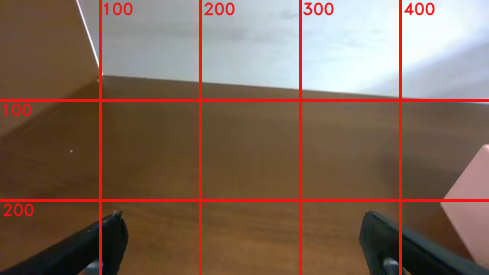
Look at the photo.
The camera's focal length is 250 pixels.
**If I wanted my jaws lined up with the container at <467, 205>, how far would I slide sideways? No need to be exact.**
254 mm to the right.

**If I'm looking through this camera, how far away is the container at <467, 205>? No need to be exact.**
280 mm.

